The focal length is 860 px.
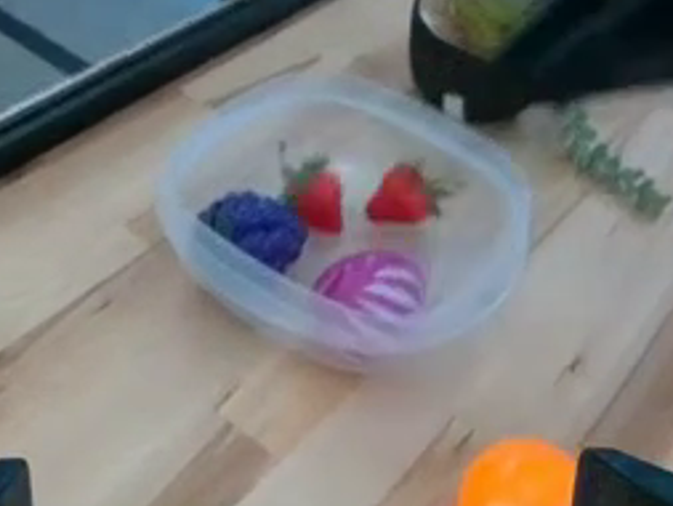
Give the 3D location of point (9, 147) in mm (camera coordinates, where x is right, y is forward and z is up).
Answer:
(-182, 466, 59)

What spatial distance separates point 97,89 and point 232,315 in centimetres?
18.4

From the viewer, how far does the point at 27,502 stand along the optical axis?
99 mm

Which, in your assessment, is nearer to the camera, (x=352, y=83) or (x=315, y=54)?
(x=352, y=83)

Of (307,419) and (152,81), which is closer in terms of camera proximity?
(307,419)

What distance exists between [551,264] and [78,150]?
0.907ft

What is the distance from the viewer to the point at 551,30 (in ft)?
1.312

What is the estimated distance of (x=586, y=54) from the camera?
0.352 m

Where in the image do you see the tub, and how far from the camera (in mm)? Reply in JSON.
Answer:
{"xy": [344, 227], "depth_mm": 483}

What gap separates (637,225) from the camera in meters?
0.543

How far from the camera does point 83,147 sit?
0.495 m

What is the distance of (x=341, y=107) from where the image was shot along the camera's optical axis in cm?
50.8

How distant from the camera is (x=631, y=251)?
0.523m

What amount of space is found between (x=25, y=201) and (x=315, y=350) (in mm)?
185

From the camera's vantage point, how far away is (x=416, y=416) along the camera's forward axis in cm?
40.4

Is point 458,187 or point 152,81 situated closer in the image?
point 458,187

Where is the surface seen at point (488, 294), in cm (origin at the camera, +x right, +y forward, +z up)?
(6.8, 41.1, -2.0)

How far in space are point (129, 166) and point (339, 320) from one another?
0.601 feet
